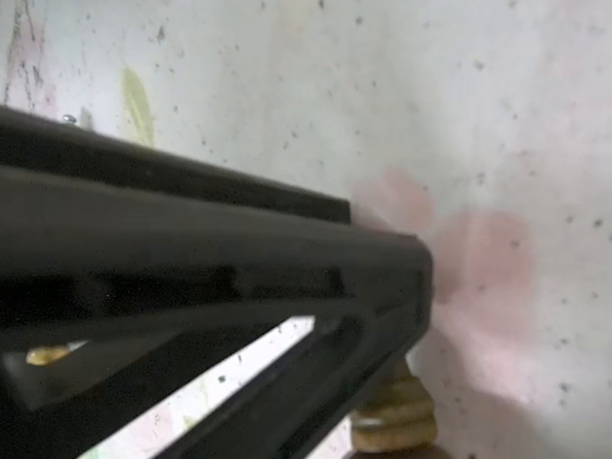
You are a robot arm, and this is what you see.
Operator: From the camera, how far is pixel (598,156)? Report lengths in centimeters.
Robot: It's about 6.2 centimeters away.
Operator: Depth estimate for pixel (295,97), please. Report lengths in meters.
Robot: I'd estimate 0.107 meters.
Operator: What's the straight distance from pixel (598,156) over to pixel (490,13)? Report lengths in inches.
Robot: They're about 1.0 inches apart.
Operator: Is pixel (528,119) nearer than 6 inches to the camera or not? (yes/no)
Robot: Yes
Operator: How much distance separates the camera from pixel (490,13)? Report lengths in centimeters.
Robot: Somewhere near 7.3 centimeters.
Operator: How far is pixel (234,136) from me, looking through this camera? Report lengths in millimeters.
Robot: About 125 millimeters from the camera.
